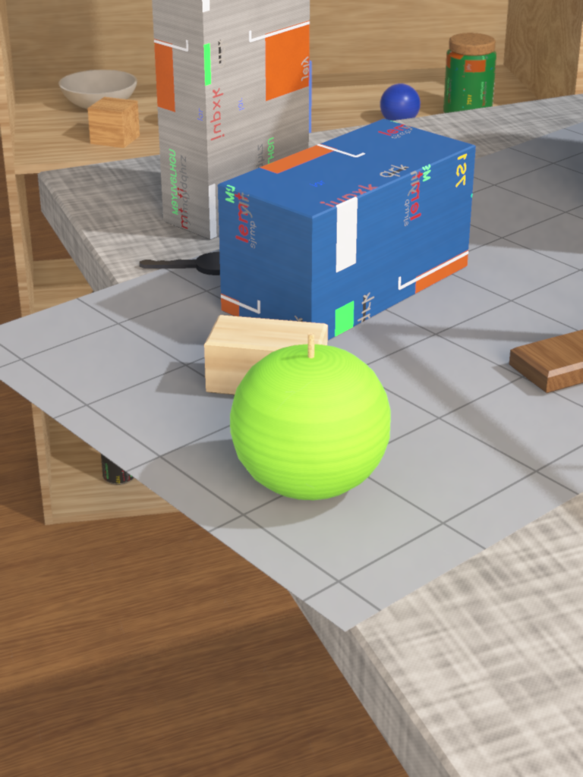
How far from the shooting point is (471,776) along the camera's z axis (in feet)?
1.428

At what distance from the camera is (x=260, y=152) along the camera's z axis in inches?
31.35

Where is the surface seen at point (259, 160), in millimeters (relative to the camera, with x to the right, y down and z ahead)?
(-18, -132, 798)

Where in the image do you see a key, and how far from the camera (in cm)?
(200, 263), 75.4 cm

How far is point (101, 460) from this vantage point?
216.5 cm

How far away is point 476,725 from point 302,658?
1.406m

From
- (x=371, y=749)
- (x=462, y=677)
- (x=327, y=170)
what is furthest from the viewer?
(x=371, y=749)

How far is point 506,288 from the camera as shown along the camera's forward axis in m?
0.735

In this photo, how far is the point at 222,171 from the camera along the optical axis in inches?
30.59

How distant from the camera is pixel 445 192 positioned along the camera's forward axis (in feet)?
2.350

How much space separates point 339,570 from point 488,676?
7.7cm

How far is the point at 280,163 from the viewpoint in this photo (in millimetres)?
699

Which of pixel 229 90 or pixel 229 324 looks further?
pixel 229 90

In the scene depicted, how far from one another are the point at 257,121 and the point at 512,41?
4.740 feet

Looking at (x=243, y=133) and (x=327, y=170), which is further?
(x=243, y=133)

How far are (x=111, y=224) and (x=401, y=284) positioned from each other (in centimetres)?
19.2

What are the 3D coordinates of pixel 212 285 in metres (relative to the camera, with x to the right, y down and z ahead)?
(-0.043, -0.055, 0.738)

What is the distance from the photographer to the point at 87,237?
0.793 metres
